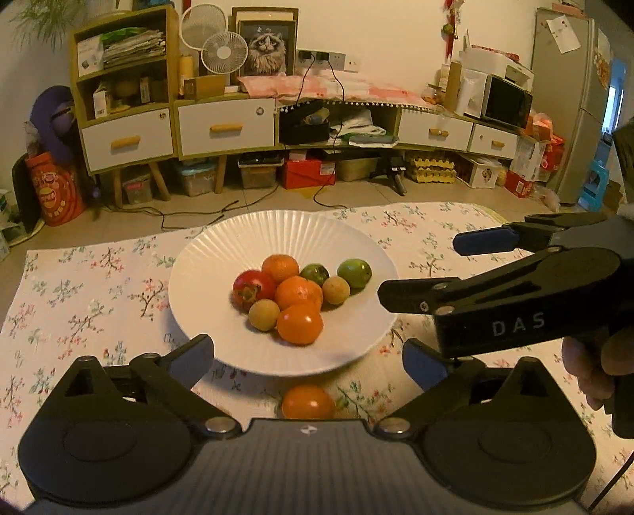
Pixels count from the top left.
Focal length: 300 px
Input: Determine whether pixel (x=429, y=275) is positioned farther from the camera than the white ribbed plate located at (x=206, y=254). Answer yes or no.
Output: yes
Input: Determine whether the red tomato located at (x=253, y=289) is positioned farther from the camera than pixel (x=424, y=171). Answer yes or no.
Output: no
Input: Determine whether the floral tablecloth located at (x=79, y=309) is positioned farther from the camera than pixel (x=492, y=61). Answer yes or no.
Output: no
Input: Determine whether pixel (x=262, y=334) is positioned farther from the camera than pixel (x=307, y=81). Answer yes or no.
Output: no
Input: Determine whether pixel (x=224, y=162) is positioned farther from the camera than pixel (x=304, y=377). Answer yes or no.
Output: yes
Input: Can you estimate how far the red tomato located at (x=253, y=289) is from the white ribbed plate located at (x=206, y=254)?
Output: 7.7 centimeters
